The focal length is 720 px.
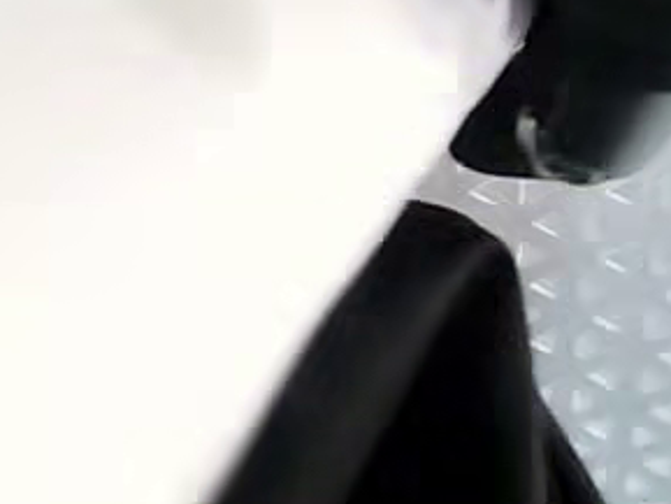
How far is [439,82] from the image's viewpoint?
0.242 ft

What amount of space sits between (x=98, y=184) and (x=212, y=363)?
0.06m

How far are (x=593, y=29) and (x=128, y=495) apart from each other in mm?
85

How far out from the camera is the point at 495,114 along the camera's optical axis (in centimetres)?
8.9

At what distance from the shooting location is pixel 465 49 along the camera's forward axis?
75 mm

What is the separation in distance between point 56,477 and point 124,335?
0.02 meters

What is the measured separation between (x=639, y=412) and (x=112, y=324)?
4.14 inches

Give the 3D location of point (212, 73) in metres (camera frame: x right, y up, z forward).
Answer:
(-0.010, 0.015, 0.060)

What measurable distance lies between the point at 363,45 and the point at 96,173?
0.198ft

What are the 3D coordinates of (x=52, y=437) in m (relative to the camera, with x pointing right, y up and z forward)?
(-0.041, -0.027, 0.101)

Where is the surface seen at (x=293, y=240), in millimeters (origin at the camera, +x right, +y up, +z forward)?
(-4, 1, 65)

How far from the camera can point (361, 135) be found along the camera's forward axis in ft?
0.23

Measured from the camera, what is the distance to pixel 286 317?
6.3 centimetres

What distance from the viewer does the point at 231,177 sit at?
6.1 cm

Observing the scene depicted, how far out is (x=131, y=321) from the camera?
111 millimetres

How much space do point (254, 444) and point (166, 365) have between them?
0.178ft

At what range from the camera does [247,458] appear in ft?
0.20

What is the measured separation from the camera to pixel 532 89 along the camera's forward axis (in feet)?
0.27
